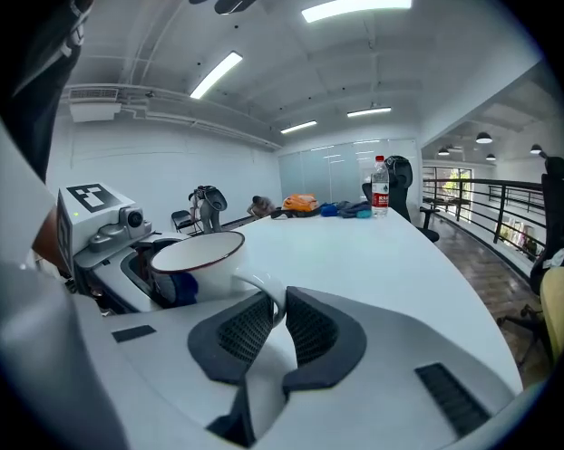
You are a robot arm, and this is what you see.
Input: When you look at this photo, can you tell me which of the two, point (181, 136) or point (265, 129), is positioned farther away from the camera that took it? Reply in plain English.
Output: My answer is point (265, 129).
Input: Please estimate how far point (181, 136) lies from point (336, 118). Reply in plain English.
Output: It's about 5.14 metres.
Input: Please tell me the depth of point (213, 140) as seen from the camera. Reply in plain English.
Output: Around 3.44 metres.
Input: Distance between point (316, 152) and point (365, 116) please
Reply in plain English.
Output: The distance is about 2.30 metres.
